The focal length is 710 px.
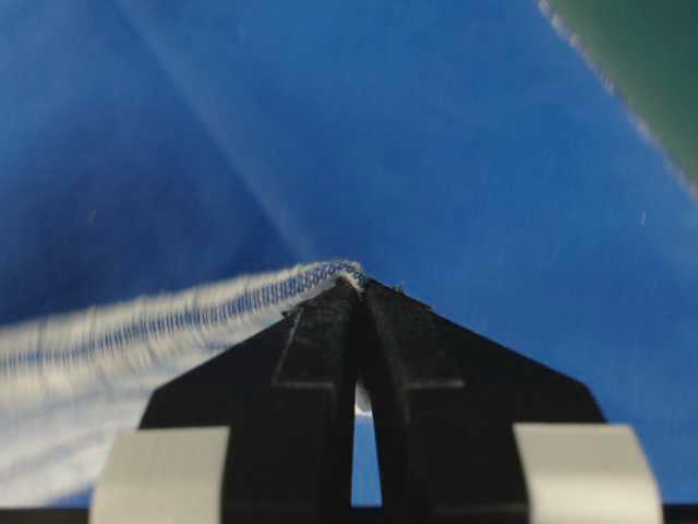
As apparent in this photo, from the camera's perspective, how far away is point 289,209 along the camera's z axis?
313 millimetres

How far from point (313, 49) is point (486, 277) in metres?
0.133

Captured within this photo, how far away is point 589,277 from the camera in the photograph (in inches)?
12.64

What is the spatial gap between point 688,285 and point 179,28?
0.263 m

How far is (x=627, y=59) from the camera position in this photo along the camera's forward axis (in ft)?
1.143

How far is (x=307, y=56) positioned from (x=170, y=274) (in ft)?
0.392

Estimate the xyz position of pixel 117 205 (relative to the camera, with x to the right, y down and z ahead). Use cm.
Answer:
(-9.8, -2.9, 30.7)

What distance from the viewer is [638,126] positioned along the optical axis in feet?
1.119

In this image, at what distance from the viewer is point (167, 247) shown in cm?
30.5

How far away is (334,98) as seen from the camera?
326mm

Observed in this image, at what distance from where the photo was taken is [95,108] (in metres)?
0.316

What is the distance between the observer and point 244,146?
317 mm

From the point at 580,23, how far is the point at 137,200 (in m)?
0.229

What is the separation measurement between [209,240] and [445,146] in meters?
0.115

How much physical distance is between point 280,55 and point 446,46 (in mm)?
79

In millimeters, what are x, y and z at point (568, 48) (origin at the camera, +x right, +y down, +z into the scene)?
(109, -109, 345)

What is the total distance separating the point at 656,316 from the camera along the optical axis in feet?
1.054

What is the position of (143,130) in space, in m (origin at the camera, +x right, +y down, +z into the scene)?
(-0.090, -0.063, 0.315)
